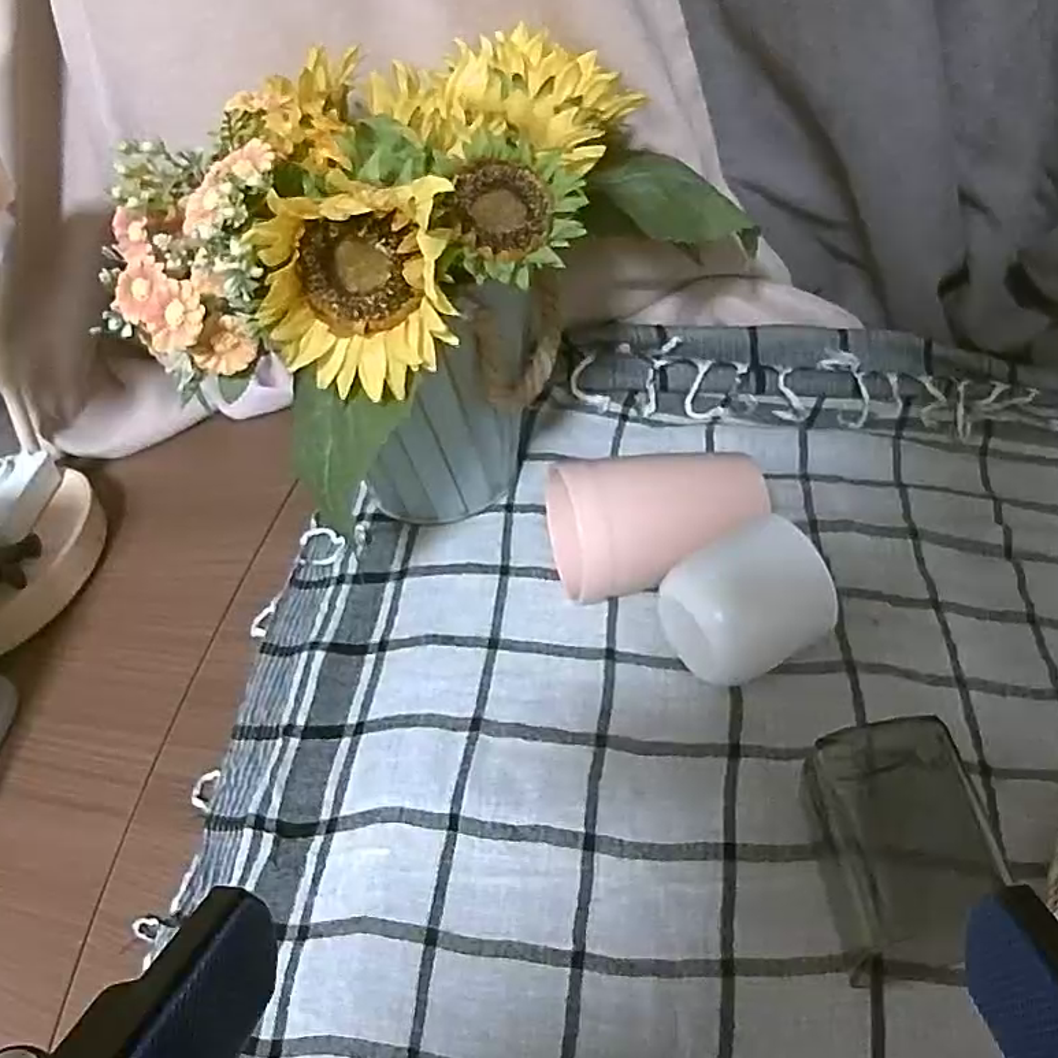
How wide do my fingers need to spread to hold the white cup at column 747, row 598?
Looks like 8.1 centimeters.

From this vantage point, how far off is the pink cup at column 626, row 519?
That's 40.3 centimeters.

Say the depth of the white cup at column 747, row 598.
Somewhere near 37.4 centimeters.

